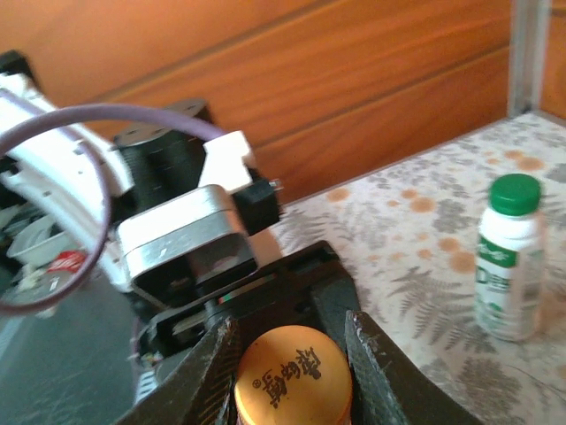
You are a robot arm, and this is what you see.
In the camera image, does the green cap at 516,192 fail to be on the gripper's left?
A) yes B) no
=> A
To extend this photo's scene beyond the green cap at 516,192, continuing away from the gripper, should I add canvas on the left or right edge?
A) left B) right
=> B
If this image were a map with north pointing up, which of the green cap at 516,192 or the white bottle at 509,258 would lie further north?
A) the green cap B) the white bottle
=> A
Where should a text box go to avoid covering the white bottle at 509,258, left or right?
A) left B) right
=> A
Moving a pointer leftward across the image, is the white bottle at 509,258 reached after the orange cap at 294,381?
A) yes B) no
=> B
At a constant speed, which of the orange cap at 294,381 or the white bottle at 509,258 would the camera reach sooner if heading straight for it?
A) the white bottle B) the orange cap
=> B
